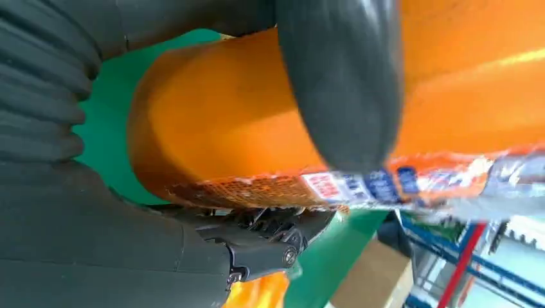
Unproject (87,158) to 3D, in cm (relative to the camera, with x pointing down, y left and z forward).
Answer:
(0.2, 15.5, 23.0)

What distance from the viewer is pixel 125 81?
23.3 cm

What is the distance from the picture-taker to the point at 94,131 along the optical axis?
228 millimetres

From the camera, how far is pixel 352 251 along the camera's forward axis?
666mm

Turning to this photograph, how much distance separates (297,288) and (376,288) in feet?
0.84

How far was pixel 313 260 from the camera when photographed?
556 mm

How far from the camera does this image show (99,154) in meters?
0.24

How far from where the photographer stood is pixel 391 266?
0.71 metres

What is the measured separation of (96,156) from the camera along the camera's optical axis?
234mm

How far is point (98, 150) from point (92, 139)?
11 mm

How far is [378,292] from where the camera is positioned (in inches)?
26.68

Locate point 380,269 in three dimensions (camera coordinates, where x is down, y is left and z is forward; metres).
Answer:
(0.292, -0.275, 0.709)

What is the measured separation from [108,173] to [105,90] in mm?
73

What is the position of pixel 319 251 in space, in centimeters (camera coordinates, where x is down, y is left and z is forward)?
(19.3, -9.4, 55.9)

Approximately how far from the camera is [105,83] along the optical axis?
0.22 meters
